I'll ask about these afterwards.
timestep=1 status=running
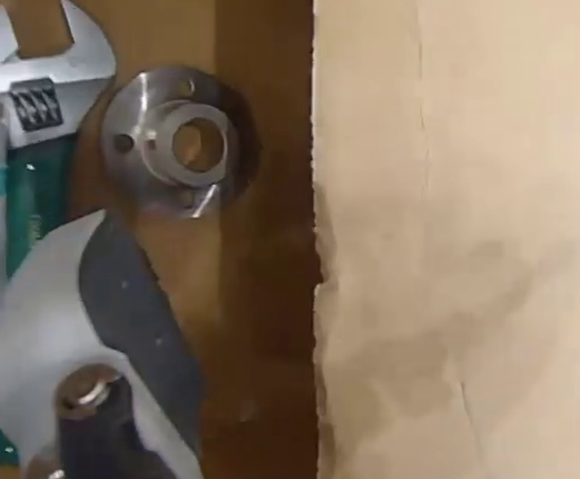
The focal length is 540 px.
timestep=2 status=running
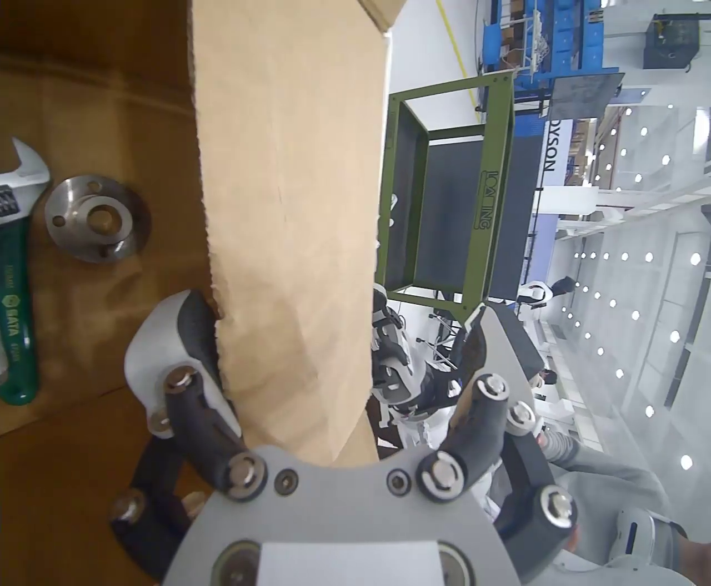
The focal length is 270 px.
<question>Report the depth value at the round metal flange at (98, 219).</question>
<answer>169 mm</answer>
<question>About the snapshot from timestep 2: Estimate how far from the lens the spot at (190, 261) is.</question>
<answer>224 mm</answer>
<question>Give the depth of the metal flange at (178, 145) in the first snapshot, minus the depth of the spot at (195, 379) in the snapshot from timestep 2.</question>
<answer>136 mm</answer>
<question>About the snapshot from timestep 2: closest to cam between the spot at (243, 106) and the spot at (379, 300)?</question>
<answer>the spot at (243, 106)</answer>
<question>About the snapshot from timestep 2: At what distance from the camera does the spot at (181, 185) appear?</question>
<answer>208 mm</answer>
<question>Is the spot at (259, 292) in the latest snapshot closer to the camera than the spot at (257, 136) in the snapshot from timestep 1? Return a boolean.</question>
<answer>true</answer>
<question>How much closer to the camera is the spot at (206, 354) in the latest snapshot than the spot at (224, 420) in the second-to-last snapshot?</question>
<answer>156 mm</answer>
